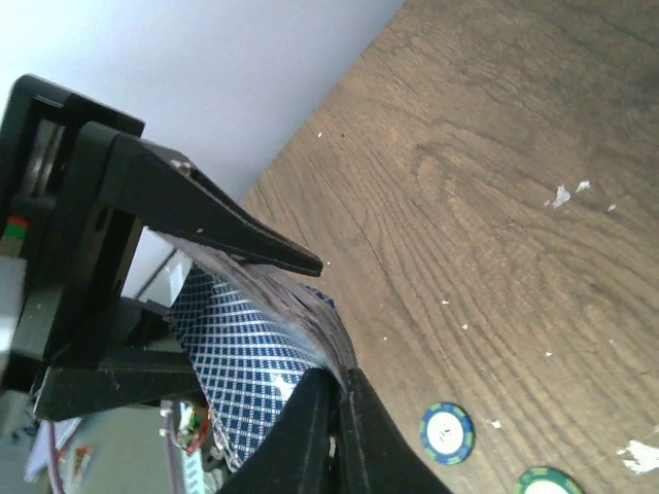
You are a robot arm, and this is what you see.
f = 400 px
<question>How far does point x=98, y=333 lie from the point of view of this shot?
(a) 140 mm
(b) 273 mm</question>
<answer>a</answer>
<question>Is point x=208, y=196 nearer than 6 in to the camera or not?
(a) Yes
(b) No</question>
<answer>a</answer>
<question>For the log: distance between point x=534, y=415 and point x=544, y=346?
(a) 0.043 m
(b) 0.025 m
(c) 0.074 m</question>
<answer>a</answer>
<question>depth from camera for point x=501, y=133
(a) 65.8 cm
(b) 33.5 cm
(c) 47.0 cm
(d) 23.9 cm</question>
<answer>b</answer>
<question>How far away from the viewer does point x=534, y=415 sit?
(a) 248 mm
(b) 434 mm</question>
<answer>a</answer>
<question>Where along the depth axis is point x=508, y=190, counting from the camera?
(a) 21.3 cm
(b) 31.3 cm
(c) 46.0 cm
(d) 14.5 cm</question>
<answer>b</answer>
